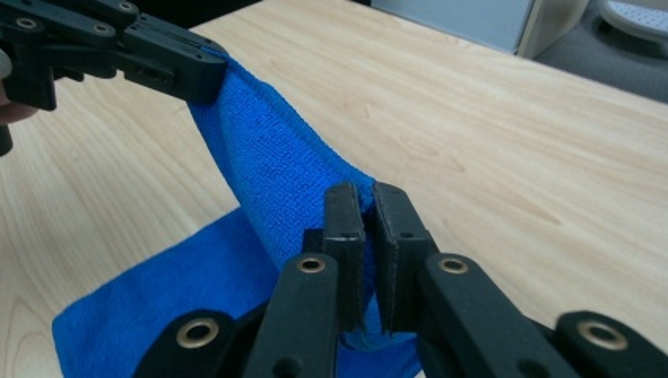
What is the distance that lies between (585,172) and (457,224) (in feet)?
0.370

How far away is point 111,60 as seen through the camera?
137 mm

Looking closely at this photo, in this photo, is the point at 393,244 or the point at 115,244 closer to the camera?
the point at 393,244

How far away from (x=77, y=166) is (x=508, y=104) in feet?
1.269

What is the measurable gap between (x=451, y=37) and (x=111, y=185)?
0.391m

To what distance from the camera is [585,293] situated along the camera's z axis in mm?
194

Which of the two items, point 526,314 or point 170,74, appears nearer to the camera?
point 170,74

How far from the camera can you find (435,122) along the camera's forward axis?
303 millimetres

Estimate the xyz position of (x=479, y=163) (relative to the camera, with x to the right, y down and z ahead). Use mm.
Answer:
(114, -20, 267)

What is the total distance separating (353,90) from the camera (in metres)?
0.344

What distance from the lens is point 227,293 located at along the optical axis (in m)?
0.204

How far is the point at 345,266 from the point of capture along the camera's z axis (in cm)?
7.5

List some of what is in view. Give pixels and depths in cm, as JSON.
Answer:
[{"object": "blue cloth", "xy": [276, 172], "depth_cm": 11.8}]

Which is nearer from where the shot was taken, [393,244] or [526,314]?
[393,244]

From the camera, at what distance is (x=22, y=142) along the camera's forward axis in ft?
1.054

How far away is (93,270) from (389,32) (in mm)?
392

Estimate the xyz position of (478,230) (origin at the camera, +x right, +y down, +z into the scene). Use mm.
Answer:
(96, 28, 226)

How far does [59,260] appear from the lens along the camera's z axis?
23.2 cm
